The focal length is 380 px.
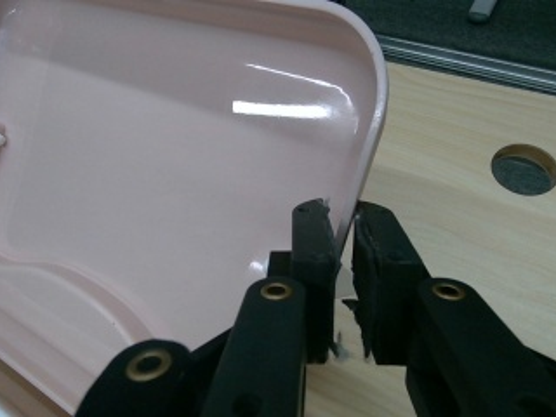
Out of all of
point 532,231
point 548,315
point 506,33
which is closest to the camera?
point 548,315

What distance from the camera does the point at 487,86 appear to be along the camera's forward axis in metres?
0.329

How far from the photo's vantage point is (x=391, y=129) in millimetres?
328

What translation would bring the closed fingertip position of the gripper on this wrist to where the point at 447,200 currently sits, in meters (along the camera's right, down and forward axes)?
(0.115, -0.012, 0.173)

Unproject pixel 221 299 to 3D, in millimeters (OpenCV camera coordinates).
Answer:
(-25, 41, 172)

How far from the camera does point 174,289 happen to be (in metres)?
0.184

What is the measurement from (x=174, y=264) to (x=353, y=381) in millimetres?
141

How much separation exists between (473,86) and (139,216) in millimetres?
307

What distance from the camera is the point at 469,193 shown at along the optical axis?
283 millimetres

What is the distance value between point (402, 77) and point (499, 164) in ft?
0.410

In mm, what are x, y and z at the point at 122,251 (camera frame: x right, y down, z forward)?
(-79, 22, 198)

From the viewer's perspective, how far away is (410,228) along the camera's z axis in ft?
0.920

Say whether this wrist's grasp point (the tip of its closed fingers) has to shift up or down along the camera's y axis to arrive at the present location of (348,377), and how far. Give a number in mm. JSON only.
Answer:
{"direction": "down", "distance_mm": 103}

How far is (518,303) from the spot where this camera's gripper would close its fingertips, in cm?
20.0

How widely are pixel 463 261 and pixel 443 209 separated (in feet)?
0.142

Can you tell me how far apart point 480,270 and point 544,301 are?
0.141ft

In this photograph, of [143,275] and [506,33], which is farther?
[506,33]

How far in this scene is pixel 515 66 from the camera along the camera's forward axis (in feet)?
3.758

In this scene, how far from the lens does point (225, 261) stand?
6.81 inches

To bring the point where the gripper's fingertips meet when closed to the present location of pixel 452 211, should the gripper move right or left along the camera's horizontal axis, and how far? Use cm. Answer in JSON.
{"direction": "right", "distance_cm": 11.6}

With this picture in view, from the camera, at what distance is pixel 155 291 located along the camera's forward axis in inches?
7.41

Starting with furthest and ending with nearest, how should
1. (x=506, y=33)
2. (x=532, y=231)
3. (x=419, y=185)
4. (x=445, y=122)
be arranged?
(x=506, y=33) → (x=445, y=122) → (x=419, y=185) → (x=532, y=231)

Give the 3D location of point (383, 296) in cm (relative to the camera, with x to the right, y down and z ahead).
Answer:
(2.2, 1.8, 7.7)

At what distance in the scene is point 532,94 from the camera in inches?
12.37

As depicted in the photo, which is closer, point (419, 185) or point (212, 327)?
point (212, 327)

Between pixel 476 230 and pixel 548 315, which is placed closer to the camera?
pixel 548 315

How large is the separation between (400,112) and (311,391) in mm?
243
